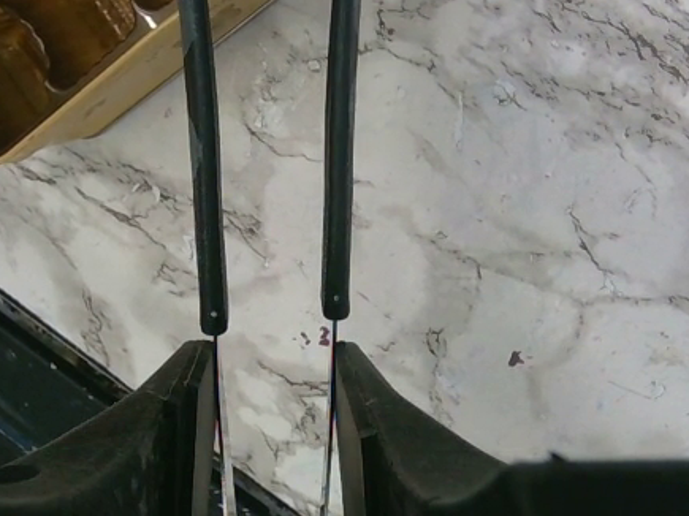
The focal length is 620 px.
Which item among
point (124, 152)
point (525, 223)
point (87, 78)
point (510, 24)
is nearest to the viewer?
point (87, 78)

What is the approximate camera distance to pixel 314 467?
0.299m

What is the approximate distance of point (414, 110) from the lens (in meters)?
0.227

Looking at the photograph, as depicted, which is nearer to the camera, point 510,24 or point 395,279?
point 510,24

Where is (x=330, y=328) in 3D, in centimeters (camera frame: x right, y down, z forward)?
(-0.6, 3.0, 26.8)

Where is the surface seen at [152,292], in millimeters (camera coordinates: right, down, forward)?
(-88, 16, 280)

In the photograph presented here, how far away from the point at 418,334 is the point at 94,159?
15.7cm

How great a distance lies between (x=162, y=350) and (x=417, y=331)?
12.2 centimetres

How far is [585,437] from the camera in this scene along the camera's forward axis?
0.859 feet

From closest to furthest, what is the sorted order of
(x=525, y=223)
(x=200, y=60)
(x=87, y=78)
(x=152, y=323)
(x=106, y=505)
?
1. (x=106, y=505)
2. (x=200, y=60)
3. (x=87, y=78)
4. (x=525, y=223)
5. (x=152, y=323)

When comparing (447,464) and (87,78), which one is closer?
(447,464)

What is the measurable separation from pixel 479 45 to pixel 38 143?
0.155 metres

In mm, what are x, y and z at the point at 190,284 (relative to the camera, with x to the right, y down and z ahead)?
(-69, 12, 274)

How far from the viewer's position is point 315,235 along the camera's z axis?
9.96 inches

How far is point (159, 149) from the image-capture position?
0.829 feet

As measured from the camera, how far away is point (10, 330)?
0.310m

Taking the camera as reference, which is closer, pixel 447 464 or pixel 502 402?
pixel 447 464

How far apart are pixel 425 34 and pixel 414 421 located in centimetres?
16.1

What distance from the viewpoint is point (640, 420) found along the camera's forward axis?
25.4 cm

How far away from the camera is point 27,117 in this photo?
22.9 centimetres

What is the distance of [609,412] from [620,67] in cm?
13.4

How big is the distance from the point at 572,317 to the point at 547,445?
0.062 m

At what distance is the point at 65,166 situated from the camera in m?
0.265
